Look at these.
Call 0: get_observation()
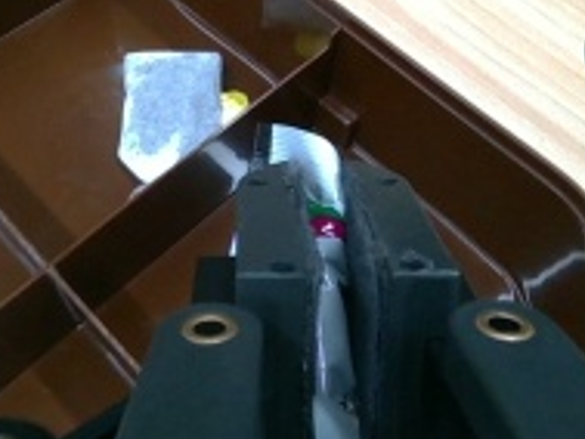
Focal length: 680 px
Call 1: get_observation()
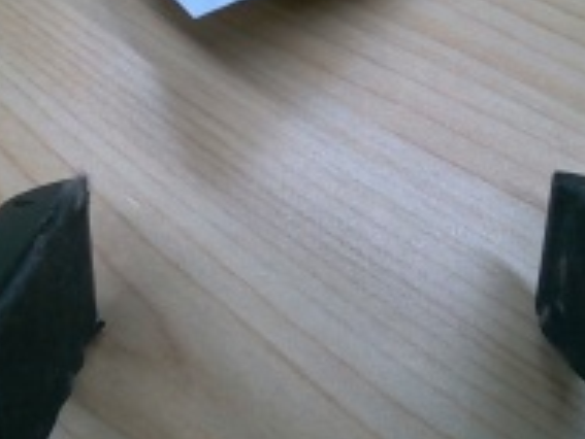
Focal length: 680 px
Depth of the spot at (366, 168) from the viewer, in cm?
12.0 cm.
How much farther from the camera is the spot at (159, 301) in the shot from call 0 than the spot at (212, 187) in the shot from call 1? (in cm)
11.9 cm.
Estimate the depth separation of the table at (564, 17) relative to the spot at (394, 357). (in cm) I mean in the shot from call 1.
3.1 cm.
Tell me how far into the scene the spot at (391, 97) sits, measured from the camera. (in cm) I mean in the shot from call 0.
23.2 cm.
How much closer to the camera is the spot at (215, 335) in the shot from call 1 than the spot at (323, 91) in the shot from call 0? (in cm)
14.6 cm.
